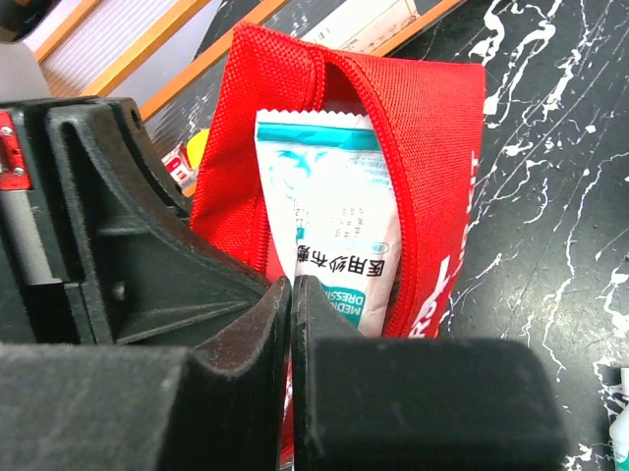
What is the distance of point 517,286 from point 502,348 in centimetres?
29.9

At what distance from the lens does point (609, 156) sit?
0.946 feet

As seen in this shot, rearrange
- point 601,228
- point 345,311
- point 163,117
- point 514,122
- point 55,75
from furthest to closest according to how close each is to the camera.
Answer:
point 163,117
point 55,75
point 514,122
point 601,228
point 345,311

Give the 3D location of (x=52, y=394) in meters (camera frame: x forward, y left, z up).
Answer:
(0.031, 0.021, -0.013)

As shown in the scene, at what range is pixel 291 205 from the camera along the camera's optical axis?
0.410 feet

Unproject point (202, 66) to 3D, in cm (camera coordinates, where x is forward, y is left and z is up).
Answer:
(50.6, 14.8, 22.8)

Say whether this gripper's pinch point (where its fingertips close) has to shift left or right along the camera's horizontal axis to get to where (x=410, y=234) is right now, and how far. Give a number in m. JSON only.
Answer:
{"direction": "right", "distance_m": 0.036}

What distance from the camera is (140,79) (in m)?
0.512

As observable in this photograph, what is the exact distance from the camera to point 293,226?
0.420 feet

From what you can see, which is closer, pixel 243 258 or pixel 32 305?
pixel 32 305

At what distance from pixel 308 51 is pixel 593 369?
0.287 meters

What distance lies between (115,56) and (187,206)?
1.229 feet

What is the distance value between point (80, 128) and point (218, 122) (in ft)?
0.121

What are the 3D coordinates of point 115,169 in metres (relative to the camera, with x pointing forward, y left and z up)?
(0.113, 0.059, 0.021)

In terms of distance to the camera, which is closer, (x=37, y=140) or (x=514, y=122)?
(x=37, y=140)

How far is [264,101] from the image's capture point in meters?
0.112

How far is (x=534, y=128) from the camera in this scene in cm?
31.8

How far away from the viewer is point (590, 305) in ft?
0.895

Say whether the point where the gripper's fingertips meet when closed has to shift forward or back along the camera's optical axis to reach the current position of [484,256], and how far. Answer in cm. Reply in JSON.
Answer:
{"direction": "forward", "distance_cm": 16.4}

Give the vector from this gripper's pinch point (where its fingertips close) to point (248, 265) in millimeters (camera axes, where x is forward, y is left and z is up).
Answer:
(0, 18, 7)

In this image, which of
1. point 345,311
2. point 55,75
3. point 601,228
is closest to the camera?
point 345,311

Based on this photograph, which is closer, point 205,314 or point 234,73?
point 234,73

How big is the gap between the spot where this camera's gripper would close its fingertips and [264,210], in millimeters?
30

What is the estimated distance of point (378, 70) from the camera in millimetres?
111

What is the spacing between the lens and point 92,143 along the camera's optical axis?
10.6cm

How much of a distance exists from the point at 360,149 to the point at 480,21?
338 mm
